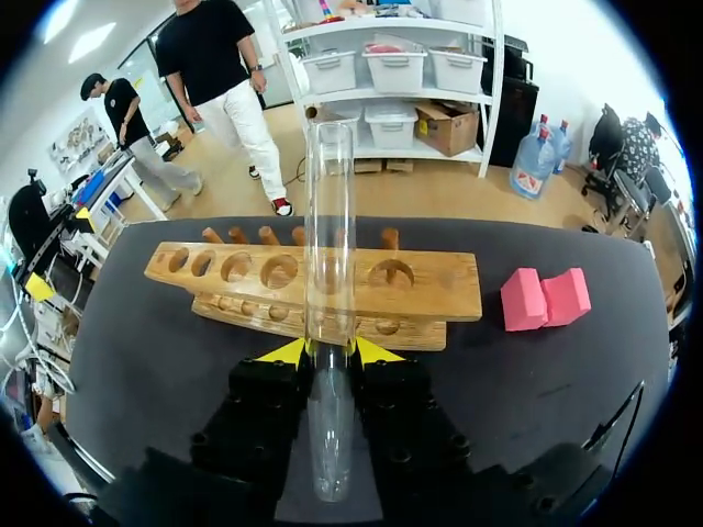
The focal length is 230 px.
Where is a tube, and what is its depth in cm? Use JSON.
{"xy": [331, 219], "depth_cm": 10.6}
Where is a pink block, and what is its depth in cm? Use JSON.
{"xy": [521, 293], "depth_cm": 13.7}
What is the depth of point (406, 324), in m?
0.161
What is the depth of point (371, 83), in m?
1.017
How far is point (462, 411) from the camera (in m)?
0.127
